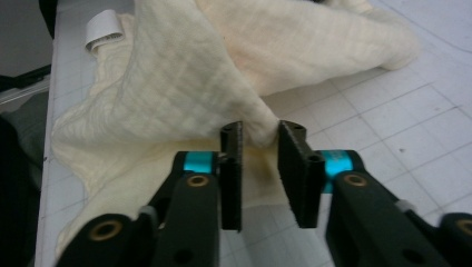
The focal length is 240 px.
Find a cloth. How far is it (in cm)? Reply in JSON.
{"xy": [208, 53], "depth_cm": 9.0}
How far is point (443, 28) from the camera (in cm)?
16.4
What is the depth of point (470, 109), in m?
0.130
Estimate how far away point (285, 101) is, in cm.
15.2
